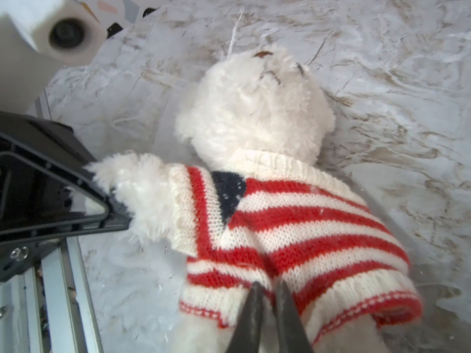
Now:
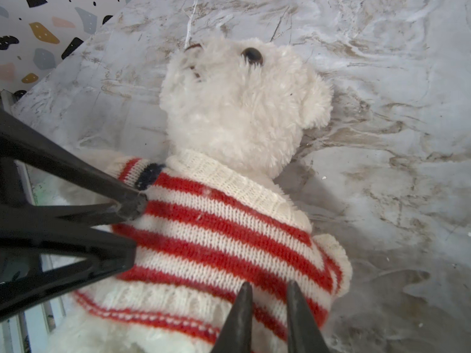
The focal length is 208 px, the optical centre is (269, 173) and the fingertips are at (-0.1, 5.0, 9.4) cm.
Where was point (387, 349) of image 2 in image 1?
out of view
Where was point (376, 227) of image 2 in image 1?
[411, 242]
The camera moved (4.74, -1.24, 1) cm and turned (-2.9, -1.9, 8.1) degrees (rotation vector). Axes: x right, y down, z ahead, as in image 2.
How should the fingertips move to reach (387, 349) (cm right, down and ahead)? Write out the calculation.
Same point in image 1: out of view, so can't triangulate
Depth: about 13.7 cm
Right of the camera: about 7.8 cm
Down from the camera: about 10.9 cm
From the fingertips = (right, down, depth) - fingertips = (7.8, 10.9, 13.7) - (-0.1, 5.0, 9.4) = (7.9, 5.9, 4.3) cm
Is that point where the fingertips would close? no
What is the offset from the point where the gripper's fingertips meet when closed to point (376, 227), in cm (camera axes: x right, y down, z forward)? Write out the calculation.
Same point in image 1: (411, 242)
Lens distortion: small
With the camera's turn undone = (411, 242) rotated by (2.9, 1.9, -8.1) degrees = (427, 211)
Parallax in x = 427 - 376 = 51 px
Pixels from centre = 427 - 269 = 158 px
Depth = (focal length * move right - pixels from centre * move ahead) / parallax = (208 * 4.74 - 158 * 1) / 51 = (985.92 - 158) / 51 = 827.92 / 51 = 16.2 cm
Right of the camera: about 8.4 cm
Down from the camera: about 4.0 cm
From the fingertips = (right, down, depth) - fingertips = (8.4, 4.0, 16.2) - (-0.1, 5.0, 9.4) = (8.5, -1.0, 6.8) cm
Is that point where the fingertips would close? no
